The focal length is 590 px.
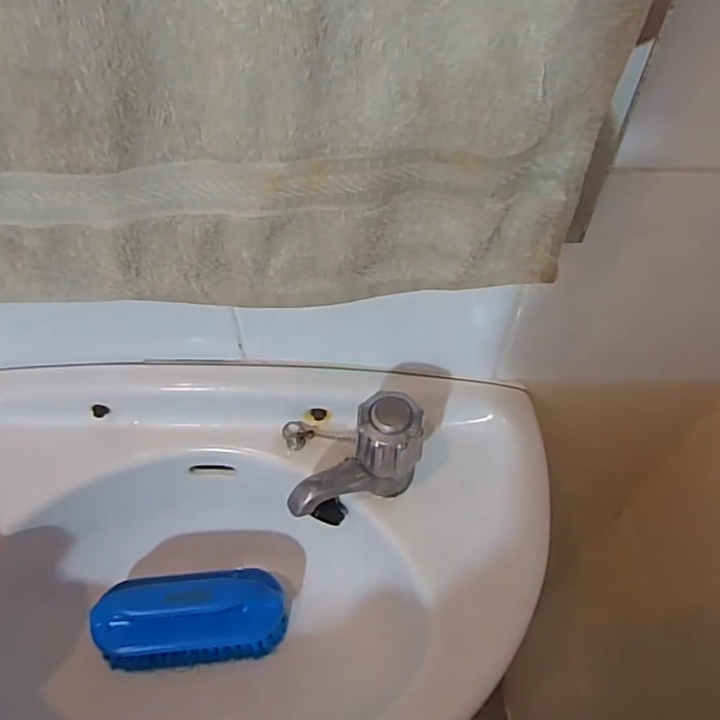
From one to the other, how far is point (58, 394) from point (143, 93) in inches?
11.25

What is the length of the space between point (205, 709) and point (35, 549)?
0.19 m

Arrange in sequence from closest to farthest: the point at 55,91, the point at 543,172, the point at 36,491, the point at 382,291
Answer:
1. the point at 55,91
2. the point at 543,172
3. the point at 382,291
4. the point at 36,491

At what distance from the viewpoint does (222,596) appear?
0.47m

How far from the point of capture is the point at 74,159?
26.5 cm

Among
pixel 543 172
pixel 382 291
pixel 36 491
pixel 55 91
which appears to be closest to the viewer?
pixel 55 91

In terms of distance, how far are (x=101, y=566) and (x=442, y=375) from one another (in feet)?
1.10

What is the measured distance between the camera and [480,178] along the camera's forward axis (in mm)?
275

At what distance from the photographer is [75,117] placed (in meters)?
0.25

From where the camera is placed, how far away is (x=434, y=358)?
463 mm

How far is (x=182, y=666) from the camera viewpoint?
0.47m

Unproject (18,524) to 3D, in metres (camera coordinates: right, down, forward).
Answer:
(-0.255, 0.122, 0.439)

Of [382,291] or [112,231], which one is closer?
[112,231]

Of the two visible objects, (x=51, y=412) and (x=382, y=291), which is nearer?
(x=382, y=291)

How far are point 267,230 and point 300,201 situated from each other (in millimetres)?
25

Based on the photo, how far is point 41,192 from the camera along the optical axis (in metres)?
0.28

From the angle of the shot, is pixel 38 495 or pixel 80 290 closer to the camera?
pixel 80 290

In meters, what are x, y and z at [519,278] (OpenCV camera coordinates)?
(0.088, -0.045, 0.325)

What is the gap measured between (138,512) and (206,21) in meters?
0.40

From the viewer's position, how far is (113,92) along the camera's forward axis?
0.789ft

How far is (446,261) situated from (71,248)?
0.20 m

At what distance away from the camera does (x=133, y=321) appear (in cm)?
44.5

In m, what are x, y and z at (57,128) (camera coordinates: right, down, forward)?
(-0.129, -0.099, 0.251)
